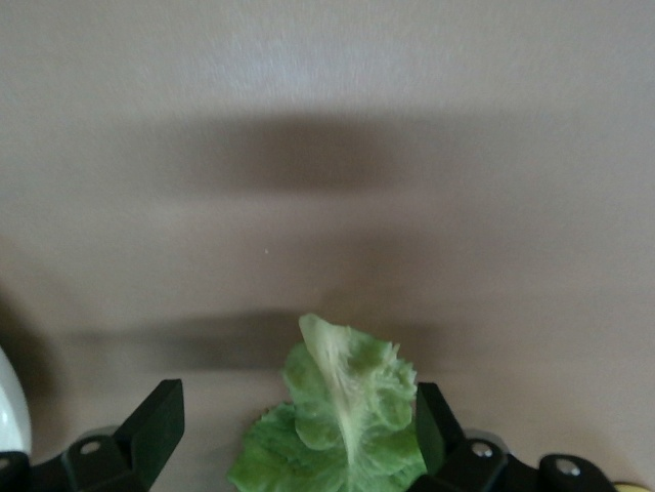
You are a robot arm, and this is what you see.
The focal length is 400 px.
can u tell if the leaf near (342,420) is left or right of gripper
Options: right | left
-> right
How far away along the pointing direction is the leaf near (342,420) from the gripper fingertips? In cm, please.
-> 0.7 cm.
